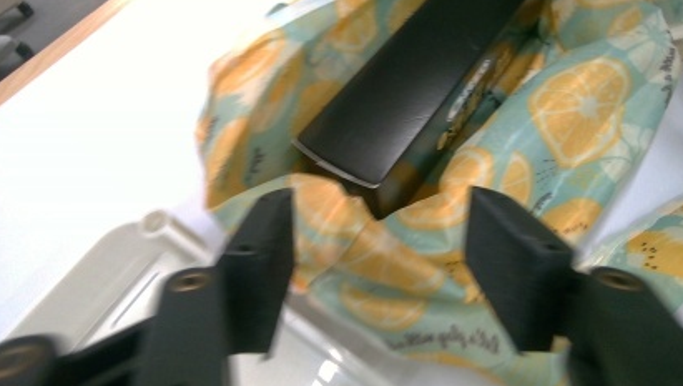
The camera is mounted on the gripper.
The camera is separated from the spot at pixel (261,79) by 16 cm.
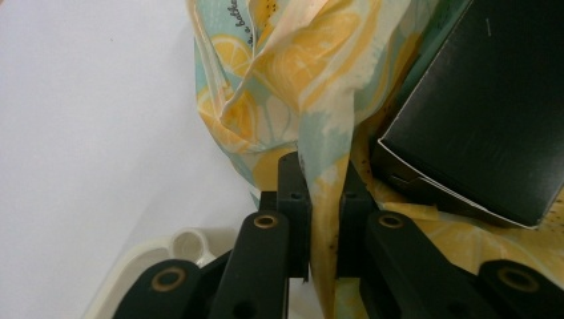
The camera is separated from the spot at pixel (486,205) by 8 cm.
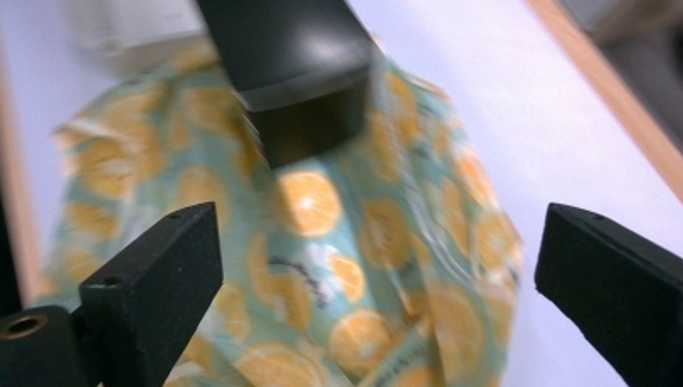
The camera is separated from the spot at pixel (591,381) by 26 cm.
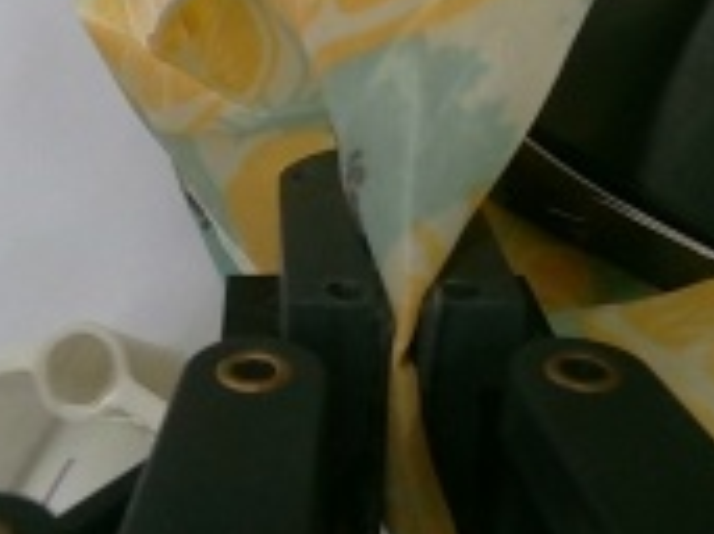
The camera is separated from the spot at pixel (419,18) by 8 cm.
